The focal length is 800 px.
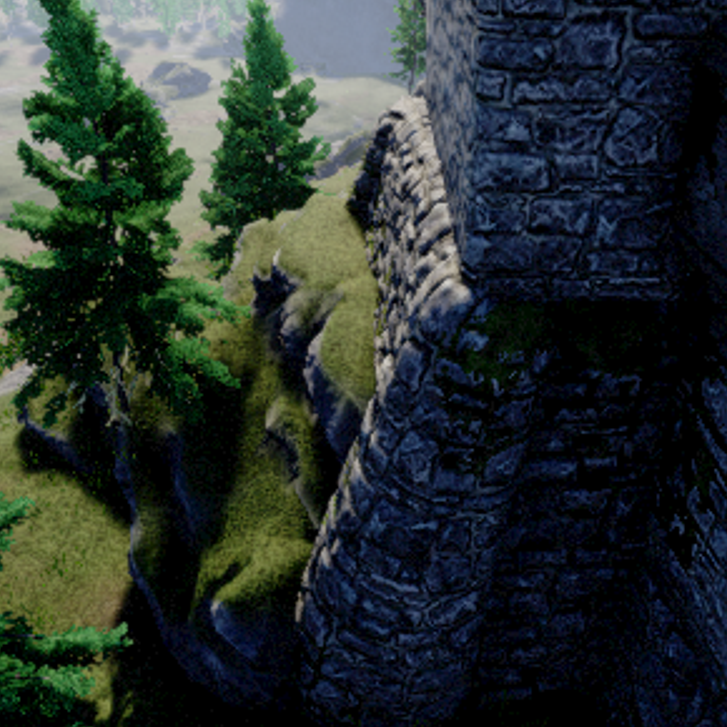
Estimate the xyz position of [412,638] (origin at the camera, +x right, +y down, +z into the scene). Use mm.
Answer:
(863, 4321, 13066)

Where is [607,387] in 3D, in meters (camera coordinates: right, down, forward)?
(3.79, 0.35, 11.96)

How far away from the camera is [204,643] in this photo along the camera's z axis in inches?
595

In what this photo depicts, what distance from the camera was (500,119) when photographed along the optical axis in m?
10.2

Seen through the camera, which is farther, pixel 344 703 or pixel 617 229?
pixel 344 703

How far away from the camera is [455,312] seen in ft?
37.2

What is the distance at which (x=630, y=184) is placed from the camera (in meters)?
10.6

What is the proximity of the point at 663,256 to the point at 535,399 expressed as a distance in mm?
2813

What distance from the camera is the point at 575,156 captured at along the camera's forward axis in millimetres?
10393

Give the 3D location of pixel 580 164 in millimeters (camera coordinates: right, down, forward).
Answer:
(2975, -2719, 10451)

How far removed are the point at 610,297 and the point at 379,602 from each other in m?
5.98

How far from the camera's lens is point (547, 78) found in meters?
9.84

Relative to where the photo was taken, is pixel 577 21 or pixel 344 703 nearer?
pixel 577 21

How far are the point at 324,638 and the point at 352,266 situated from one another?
27.0 ft

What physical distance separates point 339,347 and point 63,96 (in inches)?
258

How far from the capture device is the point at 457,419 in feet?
38.0

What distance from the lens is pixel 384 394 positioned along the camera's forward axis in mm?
12551

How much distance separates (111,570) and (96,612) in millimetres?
1157

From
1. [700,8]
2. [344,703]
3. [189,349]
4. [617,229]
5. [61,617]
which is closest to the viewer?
[700,8]

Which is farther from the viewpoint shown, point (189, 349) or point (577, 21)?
point (189, 349)

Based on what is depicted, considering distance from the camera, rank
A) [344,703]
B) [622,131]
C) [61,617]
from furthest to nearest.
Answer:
[61,617] > [344,703] > [622,131]

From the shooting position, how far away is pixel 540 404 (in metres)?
11.9

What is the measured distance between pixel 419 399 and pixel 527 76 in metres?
4.79
